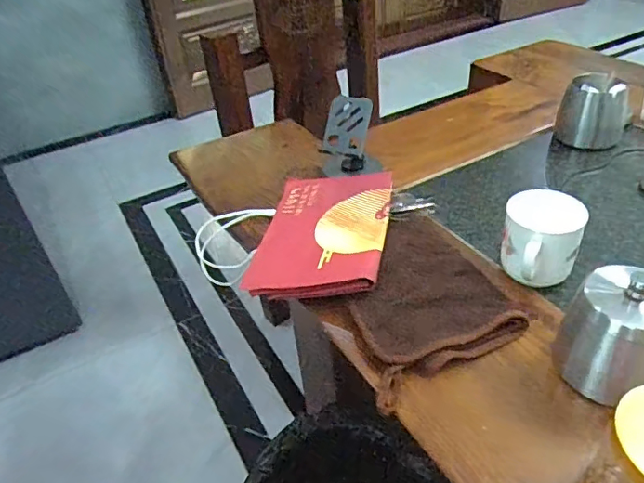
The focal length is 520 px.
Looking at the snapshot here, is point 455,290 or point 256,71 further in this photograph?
point 256,71

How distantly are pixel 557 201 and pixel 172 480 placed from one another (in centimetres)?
103.8

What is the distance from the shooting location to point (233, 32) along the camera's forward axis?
3.549 feet

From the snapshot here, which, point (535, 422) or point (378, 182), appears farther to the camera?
point (378, 182)

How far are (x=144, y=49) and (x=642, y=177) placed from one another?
2.495 meters

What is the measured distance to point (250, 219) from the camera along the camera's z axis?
2.202 feet

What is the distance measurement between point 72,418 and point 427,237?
1128mm

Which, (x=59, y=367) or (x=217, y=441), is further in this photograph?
(x=59, y=367)

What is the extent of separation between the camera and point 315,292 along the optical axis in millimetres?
513

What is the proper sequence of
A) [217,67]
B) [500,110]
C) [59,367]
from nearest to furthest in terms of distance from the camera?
1. [500,110]
2. [217,67]
3. [59,367]

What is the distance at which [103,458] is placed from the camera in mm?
1239

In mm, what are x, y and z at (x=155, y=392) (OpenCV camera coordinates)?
(-425, 386, 1336)

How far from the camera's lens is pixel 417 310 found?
495 millimetres

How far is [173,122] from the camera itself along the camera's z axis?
2.722 metres

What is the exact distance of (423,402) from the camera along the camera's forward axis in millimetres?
429

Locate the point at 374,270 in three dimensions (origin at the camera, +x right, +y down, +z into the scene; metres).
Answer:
(0.052, 0.029, 0.516)

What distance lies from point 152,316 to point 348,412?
0.807 metres

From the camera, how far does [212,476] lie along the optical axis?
1142 millimetres

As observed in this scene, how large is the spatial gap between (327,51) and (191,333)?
2.757ft

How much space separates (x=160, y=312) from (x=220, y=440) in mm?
451

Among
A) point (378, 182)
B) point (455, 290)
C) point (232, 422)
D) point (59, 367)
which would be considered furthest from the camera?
point (59, 367)

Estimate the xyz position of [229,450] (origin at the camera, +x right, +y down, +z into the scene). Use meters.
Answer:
(-0.209, 0.471, 1.175)

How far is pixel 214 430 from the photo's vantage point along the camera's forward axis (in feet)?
3.988
